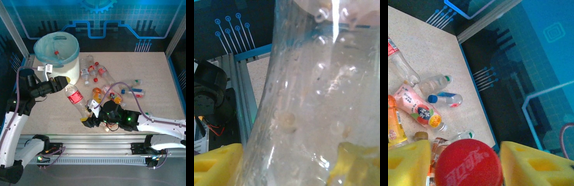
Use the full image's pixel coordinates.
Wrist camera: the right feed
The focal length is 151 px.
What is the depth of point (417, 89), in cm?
54.8
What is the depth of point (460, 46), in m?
0.981
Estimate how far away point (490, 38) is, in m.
0.880
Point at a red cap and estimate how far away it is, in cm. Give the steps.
Position in the image: (468, 162)
Edges: (436, 162), (500, 162)
Span in the image = 500 - 436 = 64 px
Real span ≈ 3.3 cm
Depth = focal length * real span / span in the image = 151 * 3.3 / 64 = 7.8 cm
